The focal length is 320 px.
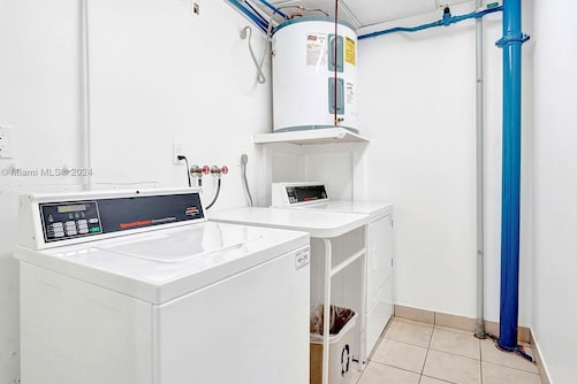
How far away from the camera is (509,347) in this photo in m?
2.02

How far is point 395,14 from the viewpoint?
7.73 ft

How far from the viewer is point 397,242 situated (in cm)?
252

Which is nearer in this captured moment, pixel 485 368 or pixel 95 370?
pixel 95 370

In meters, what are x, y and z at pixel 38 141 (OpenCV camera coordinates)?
(-0.90, -0.19, 1.24)

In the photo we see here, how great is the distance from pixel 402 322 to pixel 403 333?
0.18 metres

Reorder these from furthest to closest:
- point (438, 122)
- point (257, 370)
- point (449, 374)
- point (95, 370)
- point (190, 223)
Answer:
point (438, 122) → point (449, 374) → point (190, 223) → point (257, 370) → point (95, 370)

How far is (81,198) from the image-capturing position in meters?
1.15

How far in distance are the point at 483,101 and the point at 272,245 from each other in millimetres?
1925

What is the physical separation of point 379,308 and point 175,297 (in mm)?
1724

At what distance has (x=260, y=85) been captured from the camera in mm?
2406

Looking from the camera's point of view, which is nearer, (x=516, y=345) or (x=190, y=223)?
(x=190, y=223)

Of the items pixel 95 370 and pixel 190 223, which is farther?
pixel 190 223

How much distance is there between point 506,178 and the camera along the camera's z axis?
1.96 meters

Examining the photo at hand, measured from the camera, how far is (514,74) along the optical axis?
6.21ft

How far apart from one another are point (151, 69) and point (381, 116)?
1713mm

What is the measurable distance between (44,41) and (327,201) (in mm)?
1974

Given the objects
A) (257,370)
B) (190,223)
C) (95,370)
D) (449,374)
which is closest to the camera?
(95,370)

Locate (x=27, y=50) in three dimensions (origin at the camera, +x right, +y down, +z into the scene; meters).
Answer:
(-0.91, -0.50, 1.18)

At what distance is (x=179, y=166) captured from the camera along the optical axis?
1761 millimetres

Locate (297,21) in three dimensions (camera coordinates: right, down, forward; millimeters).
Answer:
(70, -1177, 2153)

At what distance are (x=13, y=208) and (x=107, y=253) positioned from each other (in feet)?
1.49

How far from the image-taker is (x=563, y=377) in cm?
134
